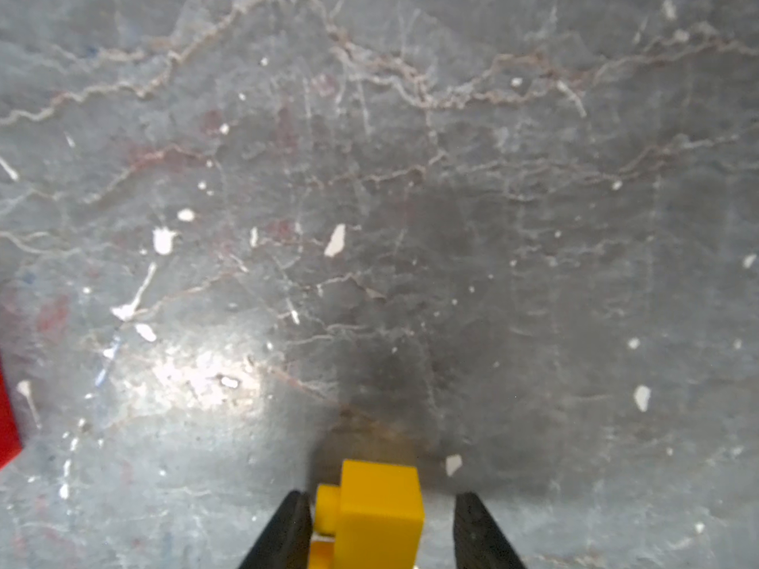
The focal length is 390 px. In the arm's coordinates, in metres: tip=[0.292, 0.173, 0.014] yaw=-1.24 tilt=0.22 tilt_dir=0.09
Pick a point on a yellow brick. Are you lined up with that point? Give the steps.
Yellow brick: pixel (376, 546)
Going straight down, the gripper lands at: (391, 509)
Gap right in the image ≈ -0.004 m
Gap up in the image ≈ 0.001 m
Image right, in the arm's axes = (cos(yaw), sin(yaw)) = (cos(-1.24), sin(-1.24)) = (0.325, -0.946)
Image up, in the arm's axes = (-sin(yaw), cos(yaw)) = (0.946, 0.325)
Move = gap right × image right + gap up × image up = -0.004 × (0.325, -0.946) + 0.001 × (0.946, 0.325) = (0.000, 0.004) m
New position = tip + move = (0.292, 0.173) + (0.000, 0.004) = (0.292, 0.177) m
Length of the move = √(0.000² + 0.004²) = 0.004 m
Lined up (within 0.02 m)? 0.004 < 0.02, so yes
